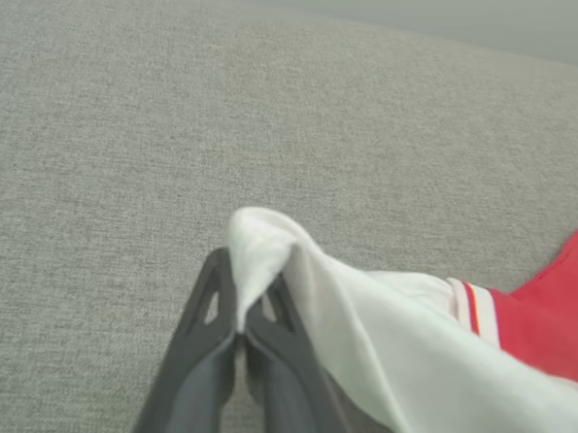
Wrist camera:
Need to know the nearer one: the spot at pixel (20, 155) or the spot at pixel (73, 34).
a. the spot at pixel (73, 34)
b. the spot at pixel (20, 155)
b
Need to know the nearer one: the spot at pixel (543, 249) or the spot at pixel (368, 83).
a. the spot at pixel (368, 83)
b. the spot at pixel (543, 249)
b
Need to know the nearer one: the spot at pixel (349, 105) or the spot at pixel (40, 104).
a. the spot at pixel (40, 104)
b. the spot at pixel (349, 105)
a
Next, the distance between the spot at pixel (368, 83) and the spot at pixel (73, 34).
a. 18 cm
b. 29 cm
a
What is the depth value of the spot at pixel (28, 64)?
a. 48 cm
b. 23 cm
b
